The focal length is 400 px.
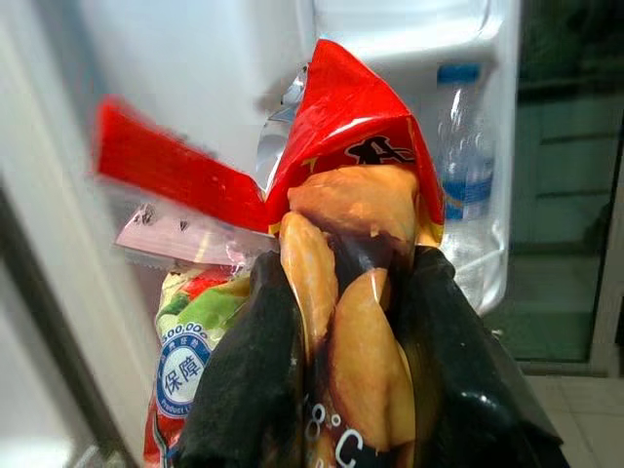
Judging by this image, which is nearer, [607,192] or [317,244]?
[317,244]

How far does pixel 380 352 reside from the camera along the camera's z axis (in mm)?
65

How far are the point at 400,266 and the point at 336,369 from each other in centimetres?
2.3

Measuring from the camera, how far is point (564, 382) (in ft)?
3.130

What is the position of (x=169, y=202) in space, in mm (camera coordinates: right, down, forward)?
(-30, -6, 82)

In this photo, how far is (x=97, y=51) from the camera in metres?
0.201

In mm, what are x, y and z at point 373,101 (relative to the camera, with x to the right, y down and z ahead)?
(13, -28, 85)

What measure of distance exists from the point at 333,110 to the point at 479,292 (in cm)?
28.1

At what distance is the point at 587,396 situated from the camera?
3.010 feet

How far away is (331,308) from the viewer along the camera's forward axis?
71 millimetres

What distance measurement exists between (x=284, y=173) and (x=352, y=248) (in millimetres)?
26

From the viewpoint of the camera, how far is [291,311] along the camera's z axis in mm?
66

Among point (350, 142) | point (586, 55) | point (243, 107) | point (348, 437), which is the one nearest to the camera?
point (348, 437)

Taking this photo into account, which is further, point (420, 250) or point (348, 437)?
point (420, 250)

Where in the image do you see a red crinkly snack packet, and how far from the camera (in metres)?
(340, 195), 0.080 metres

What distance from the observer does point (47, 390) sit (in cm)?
25.1

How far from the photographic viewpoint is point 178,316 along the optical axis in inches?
4.19

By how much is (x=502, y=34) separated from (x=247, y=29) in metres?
0.180
